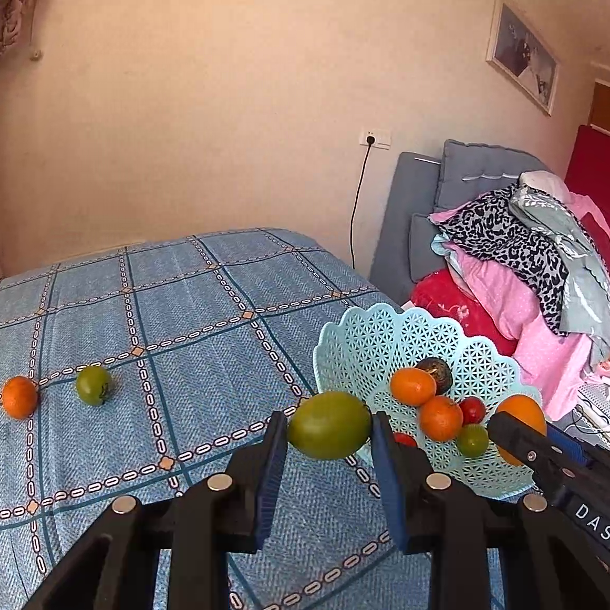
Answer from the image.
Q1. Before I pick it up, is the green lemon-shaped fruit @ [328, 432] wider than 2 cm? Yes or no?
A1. yes

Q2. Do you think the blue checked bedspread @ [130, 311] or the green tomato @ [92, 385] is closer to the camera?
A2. the green tomato

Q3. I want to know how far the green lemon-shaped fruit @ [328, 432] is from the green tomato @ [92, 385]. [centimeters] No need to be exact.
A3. 23 cm

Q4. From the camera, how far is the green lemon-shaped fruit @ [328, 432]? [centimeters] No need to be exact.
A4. 11 cm

